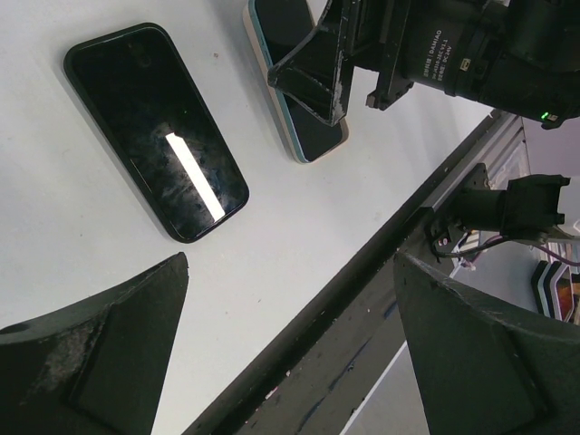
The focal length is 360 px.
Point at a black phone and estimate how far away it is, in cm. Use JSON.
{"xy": [130, 76], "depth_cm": 23.9}
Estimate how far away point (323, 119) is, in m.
0.263
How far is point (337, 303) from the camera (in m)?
0.400
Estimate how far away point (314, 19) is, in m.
0.350
